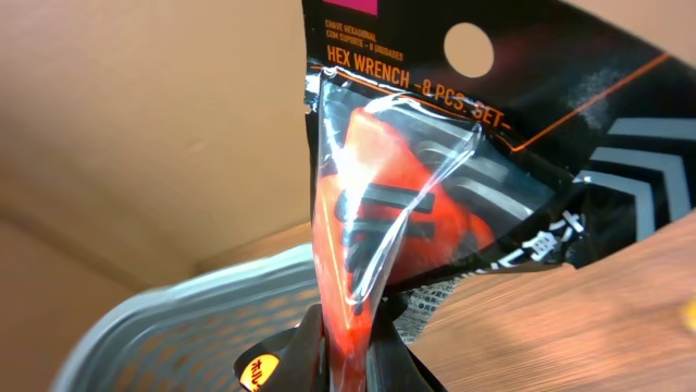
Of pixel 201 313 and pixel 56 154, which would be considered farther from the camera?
pixel 56 154

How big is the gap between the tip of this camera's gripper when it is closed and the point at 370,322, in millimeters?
22

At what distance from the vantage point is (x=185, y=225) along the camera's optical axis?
66.1 cm

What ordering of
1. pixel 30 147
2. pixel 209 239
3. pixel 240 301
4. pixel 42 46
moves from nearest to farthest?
1. pixel 240 301
2. pixel 42 46
3. pixel 30 147
4. pixel 209 239

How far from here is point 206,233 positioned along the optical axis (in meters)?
0.688

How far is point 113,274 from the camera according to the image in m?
0.546

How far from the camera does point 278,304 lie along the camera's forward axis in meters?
0.325

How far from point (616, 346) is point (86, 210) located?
748 mm

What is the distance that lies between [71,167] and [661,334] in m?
0.811

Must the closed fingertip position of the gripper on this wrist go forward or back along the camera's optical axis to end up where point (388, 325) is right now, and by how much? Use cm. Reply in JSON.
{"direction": "back", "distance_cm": 1.7}

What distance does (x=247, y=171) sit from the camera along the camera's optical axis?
1.984 ft

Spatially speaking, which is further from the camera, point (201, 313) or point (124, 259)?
point (124, 259)

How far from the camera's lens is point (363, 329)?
74 millimetres

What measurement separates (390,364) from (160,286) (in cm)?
67.7

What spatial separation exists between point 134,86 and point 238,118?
0.139 m

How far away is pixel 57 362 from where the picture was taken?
426mm

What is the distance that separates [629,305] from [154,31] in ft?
2.206

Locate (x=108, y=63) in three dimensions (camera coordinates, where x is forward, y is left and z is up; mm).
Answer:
(436, 301, 166)

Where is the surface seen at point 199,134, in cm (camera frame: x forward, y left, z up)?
(53.5, 22.7, 9.5)

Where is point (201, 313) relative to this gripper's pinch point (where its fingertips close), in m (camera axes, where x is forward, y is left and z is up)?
(0.224, 0.133, -0.072)

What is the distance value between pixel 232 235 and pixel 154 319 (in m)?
0.391

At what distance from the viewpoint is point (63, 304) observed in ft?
1.503

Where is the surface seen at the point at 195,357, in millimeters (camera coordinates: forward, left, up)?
(350, 153, -160)

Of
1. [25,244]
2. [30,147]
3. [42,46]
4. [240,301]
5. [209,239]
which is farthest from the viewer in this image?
[209,239]

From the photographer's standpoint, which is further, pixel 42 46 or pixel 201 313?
pixel 42 46

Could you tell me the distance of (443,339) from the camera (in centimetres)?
48.7

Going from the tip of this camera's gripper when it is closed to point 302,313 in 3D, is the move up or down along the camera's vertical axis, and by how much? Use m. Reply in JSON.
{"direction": "down", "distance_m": 0.079}
